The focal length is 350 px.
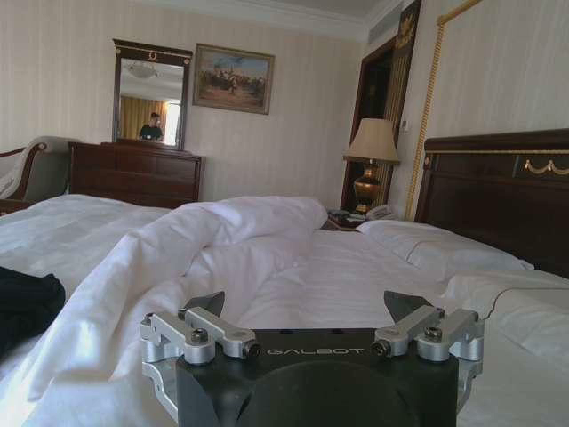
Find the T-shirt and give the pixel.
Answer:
(27,303)

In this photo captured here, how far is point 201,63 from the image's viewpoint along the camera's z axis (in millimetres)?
3527

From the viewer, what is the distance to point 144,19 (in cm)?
339.0

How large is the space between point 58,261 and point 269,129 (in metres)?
3.08

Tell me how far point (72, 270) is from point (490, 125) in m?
1.89

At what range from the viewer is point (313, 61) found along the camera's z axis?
369.4 cm

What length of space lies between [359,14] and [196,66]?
1.75m

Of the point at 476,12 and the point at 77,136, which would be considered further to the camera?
the point at 77,136

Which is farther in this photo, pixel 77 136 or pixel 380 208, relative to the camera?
pixel 77 136

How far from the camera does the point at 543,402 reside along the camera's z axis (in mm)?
639

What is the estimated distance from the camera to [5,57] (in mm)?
3288

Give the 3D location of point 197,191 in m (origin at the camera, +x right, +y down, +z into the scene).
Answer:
(-0.839, -0.260, 3.328)

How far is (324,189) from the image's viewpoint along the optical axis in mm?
3962

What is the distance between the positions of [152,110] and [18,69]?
127.3cm

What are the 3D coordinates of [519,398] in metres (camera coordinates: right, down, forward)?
(0.431, 0.332, 0.641)

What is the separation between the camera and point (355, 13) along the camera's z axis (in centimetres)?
354.0

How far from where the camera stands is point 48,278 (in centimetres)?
70.9

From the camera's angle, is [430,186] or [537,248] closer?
[537,248]
